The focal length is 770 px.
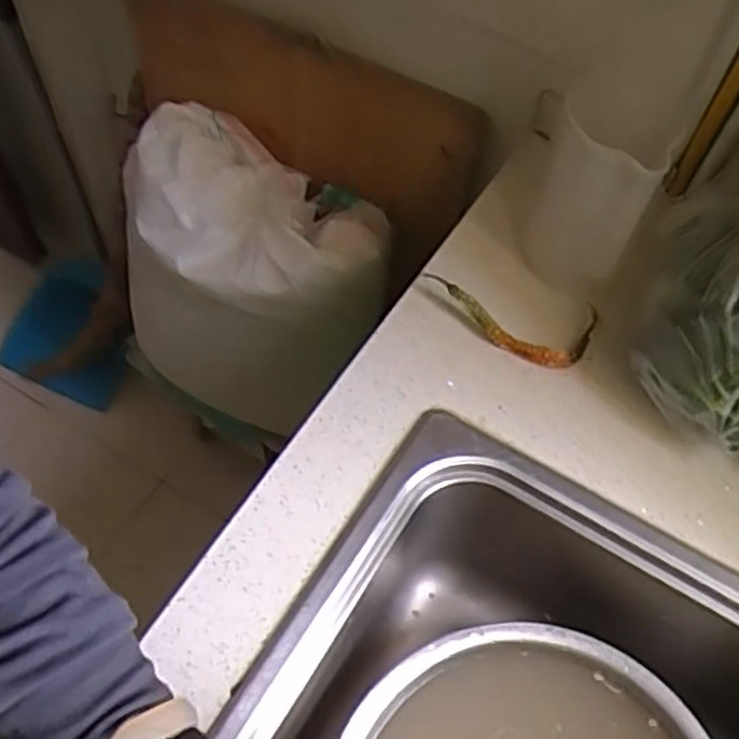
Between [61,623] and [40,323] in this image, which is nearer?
[61,623]

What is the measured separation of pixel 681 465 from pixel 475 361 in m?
0.189

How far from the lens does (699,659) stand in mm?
661

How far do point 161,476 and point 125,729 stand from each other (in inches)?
42.39

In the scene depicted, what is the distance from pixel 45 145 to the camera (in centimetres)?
128.0

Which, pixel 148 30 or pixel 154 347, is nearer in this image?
pixel 148 30

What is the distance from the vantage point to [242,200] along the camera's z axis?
3.027 ft

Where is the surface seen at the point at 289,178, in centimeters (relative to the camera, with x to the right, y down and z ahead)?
(-9.9, -23.5, 96.6)

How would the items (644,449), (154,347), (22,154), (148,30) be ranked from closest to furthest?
(644,449) < (148,30) < (154,347) < (22,154)

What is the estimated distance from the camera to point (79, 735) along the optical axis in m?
0.348

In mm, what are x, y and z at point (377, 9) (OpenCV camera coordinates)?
(9, -400, 881)

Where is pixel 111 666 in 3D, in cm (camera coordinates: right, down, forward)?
(-12.4, 14.2, 36.5)

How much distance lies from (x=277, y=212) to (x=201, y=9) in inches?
9.29

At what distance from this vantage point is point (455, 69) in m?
0.982

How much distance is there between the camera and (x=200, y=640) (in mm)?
523

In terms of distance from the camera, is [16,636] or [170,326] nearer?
[16,636]

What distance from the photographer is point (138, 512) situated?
4.557 ft

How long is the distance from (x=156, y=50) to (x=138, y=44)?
3.2cm

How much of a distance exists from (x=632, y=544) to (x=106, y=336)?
1052 millimetres

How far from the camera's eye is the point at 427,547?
0.718m

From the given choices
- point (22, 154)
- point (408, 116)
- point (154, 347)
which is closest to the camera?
point (408, 116)

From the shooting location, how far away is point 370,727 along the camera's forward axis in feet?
1.952

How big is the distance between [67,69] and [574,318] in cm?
84.6
